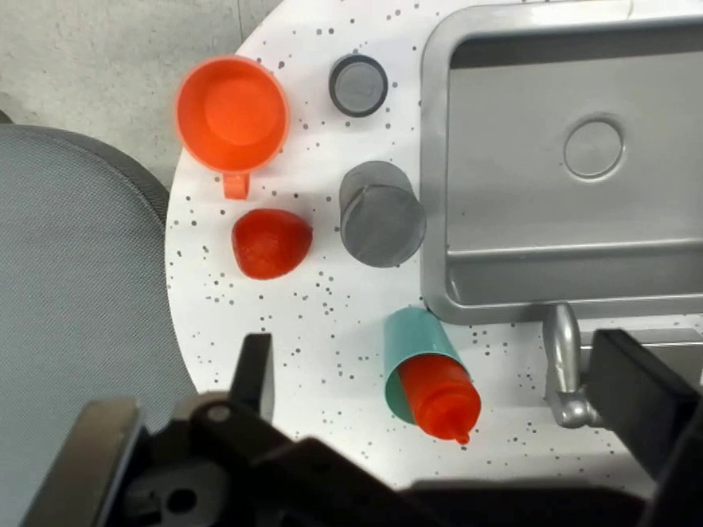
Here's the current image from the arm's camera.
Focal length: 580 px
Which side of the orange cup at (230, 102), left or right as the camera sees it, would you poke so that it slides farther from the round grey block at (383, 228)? Right.
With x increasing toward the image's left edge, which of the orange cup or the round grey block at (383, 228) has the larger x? The orange cup.
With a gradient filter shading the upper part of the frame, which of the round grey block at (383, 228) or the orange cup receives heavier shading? The orange cup.
